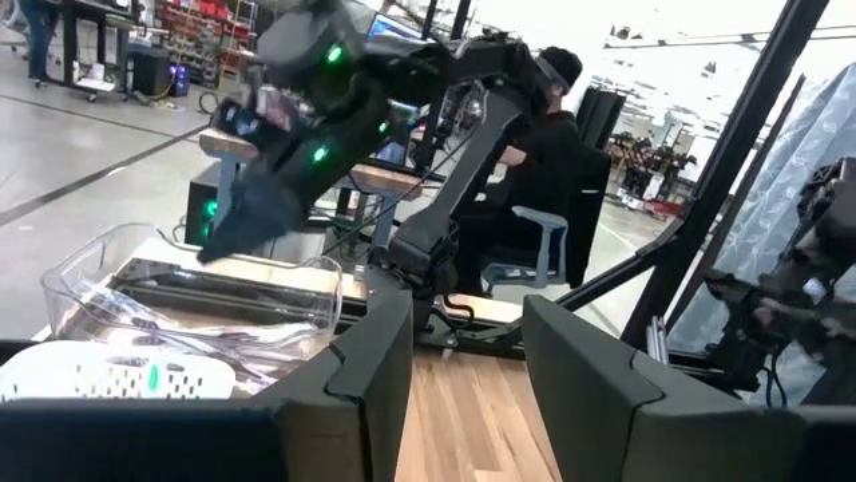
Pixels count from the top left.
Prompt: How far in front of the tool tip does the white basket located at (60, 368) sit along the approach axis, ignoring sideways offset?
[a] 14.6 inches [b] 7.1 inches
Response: b

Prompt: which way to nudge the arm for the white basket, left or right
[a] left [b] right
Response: a

